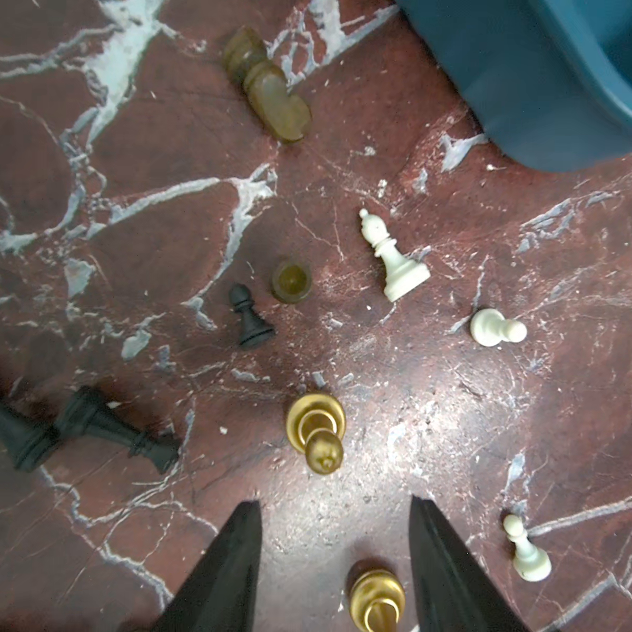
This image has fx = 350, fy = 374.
Is the gripper situated to the left of the black pawn at pixel <256, 330>?
(A) Yes (B) No
(B)
From the gold pawn at pixel <316, 417> to the black pawn at pixel <256, 330>: what is the 3D move in camera-relative left/right, up/down and forward/back?
(A) right by 22 mm, down by 33 mm and back by 8 mm (B) left by 22 mm, up by 33 mm and back by 8 mm (C) right by 22 mm, up by 33 mm and back by 8 mm (D) left by 22 mm, down by 33 mm and back by 8 mm
(B)
